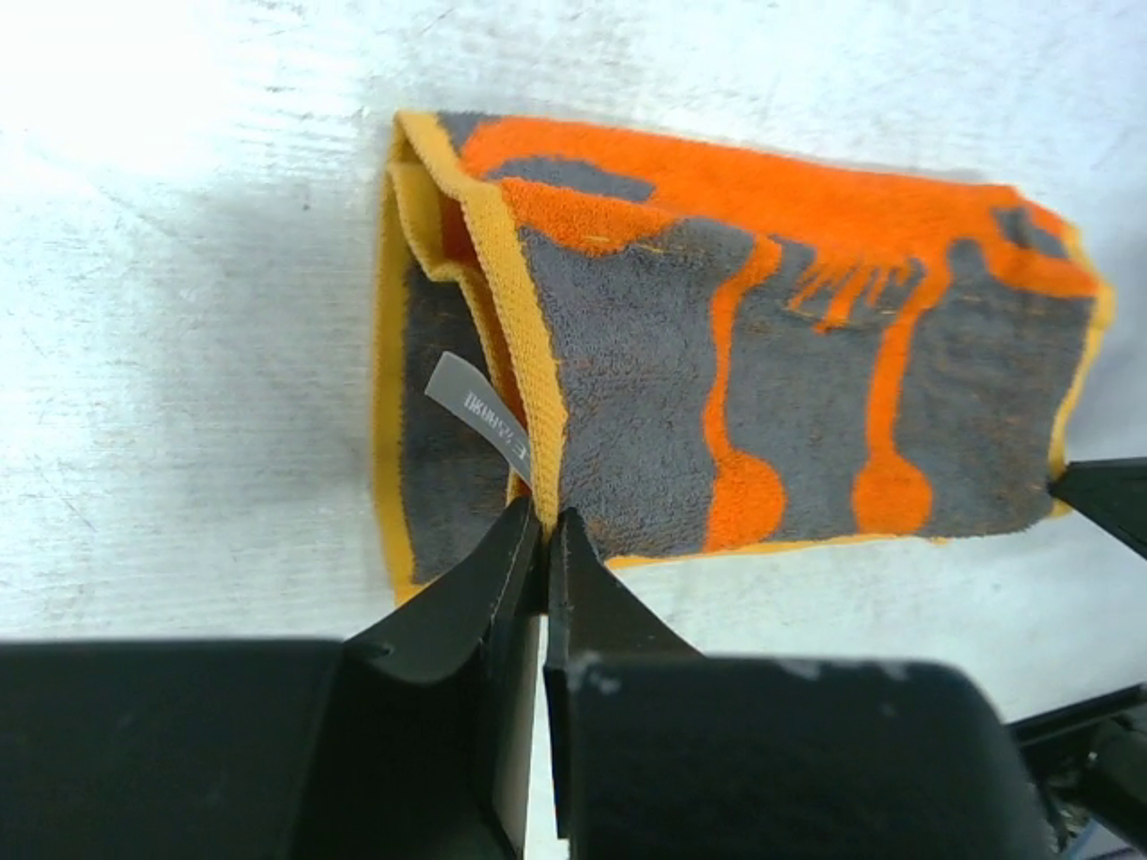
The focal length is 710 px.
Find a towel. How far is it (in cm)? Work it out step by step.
Position in the image: (746, 350)
Edge pixels: (735, 550), (751, 150)
Apparent span = sqrt((751 - 735)**2 + (550 - 150)**2) = 400 px
Actual span ~ 12.2 cm
Distance = focal length * actual span / apparent span = 710 * 12.2 / 400 = 21.7 cm
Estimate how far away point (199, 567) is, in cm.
18.9
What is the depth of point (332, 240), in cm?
17.8
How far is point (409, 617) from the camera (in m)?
0.085
